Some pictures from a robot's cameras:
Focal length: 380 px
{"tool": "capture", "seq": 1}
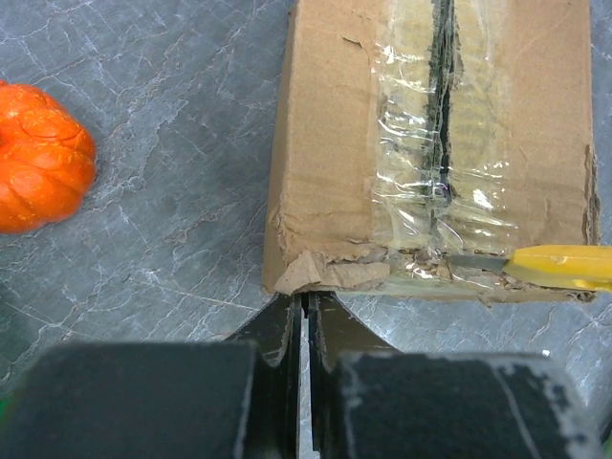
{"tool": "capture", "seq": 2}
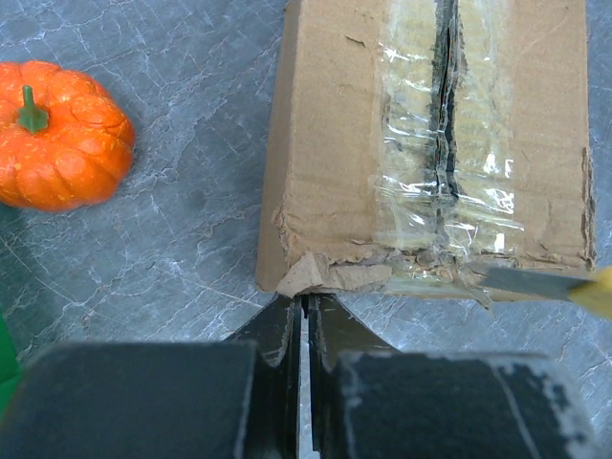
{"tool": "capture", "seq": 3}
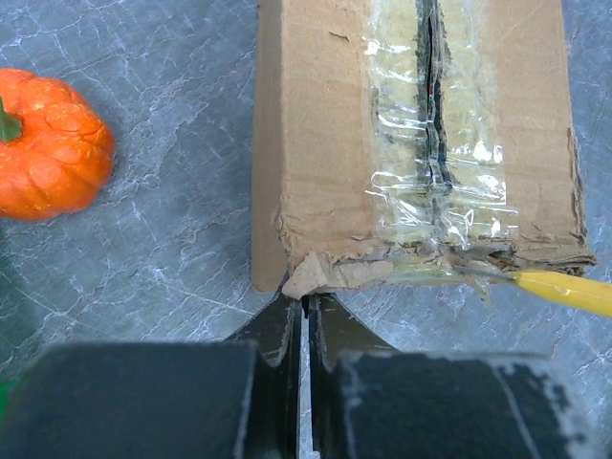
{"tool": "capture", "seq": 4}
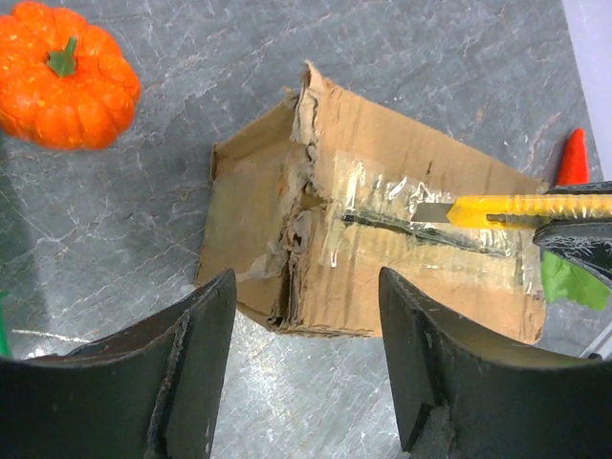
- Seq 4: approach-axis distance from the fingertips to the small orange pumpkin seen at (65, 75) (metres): 0.110
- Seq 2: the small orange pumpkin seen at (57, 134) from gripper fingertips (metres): 0.143
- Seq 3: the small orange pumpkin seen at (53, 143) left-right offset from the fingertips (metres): left: 0.124
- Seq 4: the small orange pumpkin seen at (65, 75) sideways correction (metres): left: 0.128
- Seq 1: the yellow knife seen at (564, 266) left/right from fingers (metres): right: 0.063
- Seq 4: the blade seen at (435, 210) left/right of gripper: right
